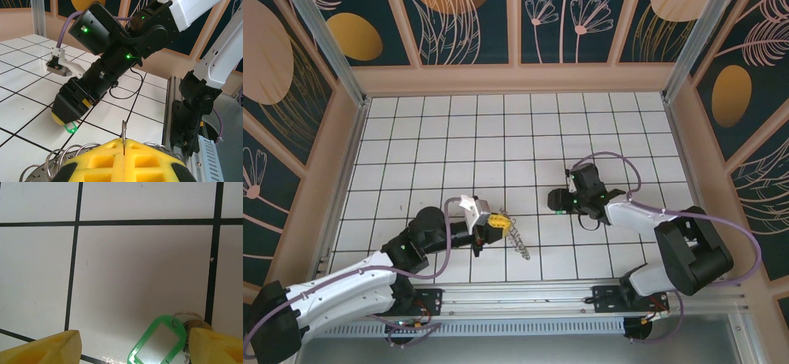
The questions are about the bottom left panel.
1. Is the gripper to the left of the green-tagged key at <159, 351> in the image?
Yes
